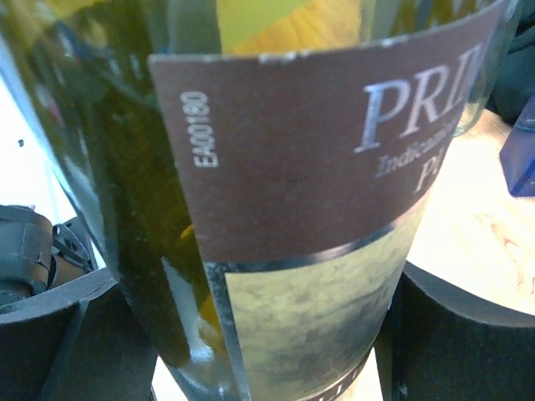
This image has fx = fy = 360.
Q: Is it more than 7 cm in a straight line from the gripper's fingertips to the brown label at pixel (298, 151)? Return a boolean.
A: true
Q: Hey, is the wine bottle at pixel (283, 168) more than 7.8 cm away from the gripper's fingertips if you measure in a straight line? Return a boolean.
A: true
